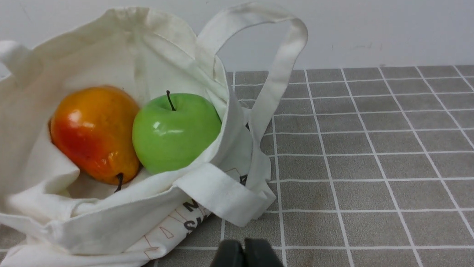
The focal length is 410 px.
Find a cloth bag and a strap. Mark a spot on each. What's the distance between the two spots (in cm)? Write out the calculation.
Cloth bag: pixel (98, 231), depth ~ 27.7 cm
Strap: pixel (208, 185), depth ~ 26.2 cm
Difference in the image plane ~ 8.0 cm
Depth difference = 27.7 - 26.2 = 1.5 cm
Straight-line distance = sqrt(difference in the image plane**2 + depth difference**2) = sqrt(8.0**2 + 1.5**2) = 8.1 cm
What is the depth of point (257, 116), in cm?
44.6
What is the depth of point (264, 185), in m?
0.368
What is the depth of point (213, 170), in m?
0.263
